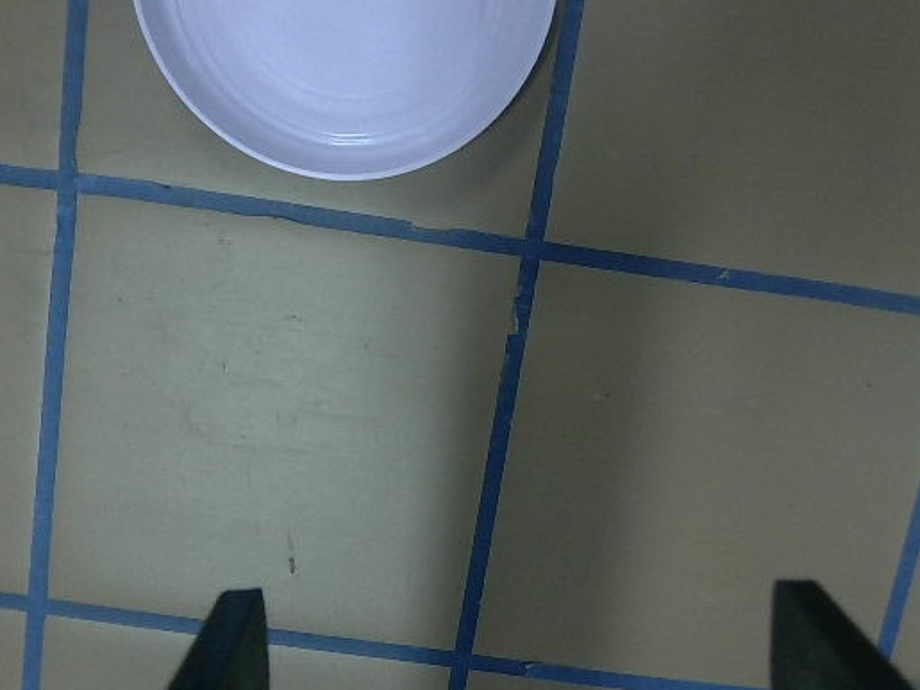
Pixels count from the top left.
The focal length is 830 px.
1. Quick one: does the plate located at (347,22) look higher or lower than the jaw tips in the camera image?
In the camera image, the plate located at (347,22) appears higher than the jaw tips.
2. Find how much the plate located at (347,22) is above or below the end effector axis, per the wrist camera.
Roughly 0.169 meters up.
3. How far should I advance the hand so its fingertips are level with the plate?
Close to 0.272 meters.
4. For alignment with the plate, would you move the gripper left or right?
Left for the plate.
